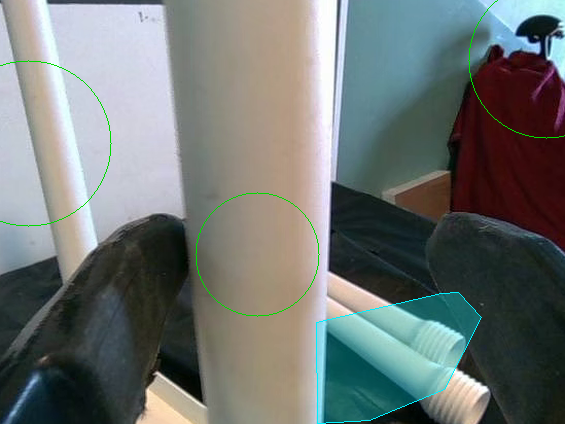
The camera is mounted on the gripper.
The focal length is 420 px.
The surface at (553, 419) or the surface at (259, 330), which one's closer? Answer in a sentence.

Between the surface at (259, 330) and the surface at (553, 419), the one closer to the camera is the surface at (553, 419).

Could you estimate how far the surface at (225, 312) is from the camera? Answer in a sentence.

The photo places the surface at (225, 312) at a depth of 88mm.

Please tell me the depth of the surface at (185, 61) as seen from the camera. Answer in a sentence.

Relative to the camera, the surface at (185, 61) sits at a depth of 76mm.

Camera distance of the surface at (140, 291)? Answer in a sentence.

From the look of it, the surface at (140, 291) is 70mm from the camera.

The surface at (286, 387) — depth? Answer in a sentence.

In camera coordinates, the surface at (286, 387) has a depth of 89mm.

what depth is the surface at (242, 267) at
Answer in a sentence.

The surface at (242, 267) is at a depth of 83mm.

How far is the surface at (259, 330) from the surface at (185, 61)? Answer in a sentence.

The surface at (259, 330) and the surface at (185, 61) sit about 55mm from each other.

